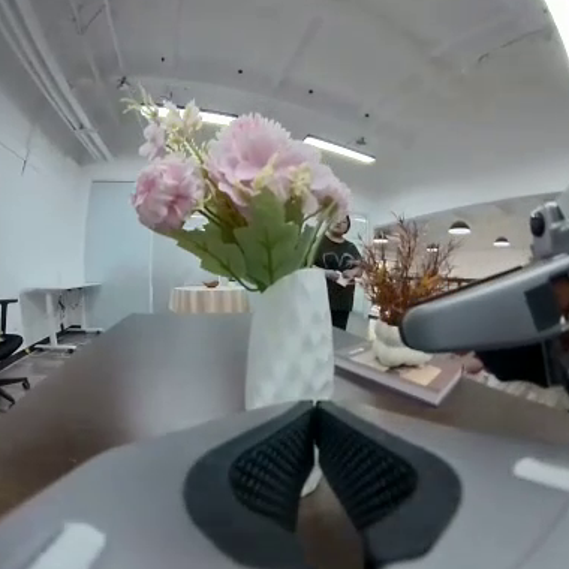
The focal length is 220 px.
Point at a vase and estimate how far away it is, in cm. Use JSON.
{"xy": [292, 337], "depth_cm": 14.7}
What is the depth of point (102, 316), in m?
2.751
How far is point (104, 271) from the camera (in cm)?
271.6
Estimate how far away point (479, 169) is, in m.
2.782
